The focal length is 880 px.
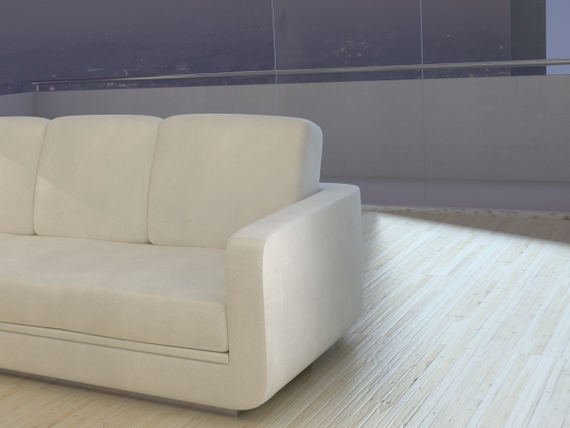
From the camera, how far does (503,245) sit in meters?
4.68

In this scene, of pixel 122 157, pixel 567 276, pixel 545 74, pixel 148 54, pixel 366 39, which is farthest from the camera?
pixel 148 54

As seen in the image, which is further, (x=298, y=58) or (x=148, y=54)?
(x=148, y=54)

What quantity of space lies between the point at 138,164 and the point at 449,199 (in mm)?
2667

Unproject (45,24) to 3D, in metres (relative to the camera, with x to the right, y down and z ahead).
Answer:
(-2.93, -2.33, 10.44)

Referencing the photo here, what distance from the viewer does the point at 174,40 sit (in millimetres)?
10889

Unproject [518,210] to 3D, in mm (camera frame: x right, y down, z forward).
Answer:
(1378, -28, 5365)

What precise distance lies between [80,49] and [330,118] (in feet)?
19.0

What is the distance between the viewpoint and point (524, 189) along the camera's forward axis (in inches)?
210

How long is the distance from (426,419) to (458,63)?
3146 millimetres

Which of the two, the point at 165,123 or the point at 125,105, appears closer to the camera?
the point at 165,123

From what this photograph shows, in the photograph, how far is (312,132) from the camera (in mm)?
3165

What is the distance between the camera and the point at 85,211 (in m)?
3.44

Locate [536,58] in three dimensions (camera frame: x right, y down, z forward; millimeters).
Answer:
(1440, -894, 5146)

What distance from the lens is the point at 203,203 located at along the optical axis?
3215 mm

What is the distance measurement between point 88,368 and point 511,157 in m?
3.26

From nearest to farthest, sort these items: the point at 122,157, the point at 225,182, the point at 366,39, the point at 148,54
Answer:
1. the point at 225,182
2. the point at 122,157
3. the point at 366,39
4. the point at 148,54

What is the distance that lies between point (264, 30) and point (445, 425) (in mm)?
9091

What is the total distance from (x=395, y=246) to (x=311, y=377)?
187cm

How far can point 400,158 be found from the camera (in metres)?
5.61

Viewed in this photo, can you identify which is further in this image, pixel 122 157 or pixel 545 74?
pixel 545 74

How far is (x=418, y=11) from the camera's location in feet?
17.6

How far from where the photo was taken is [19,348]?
2.98 metres
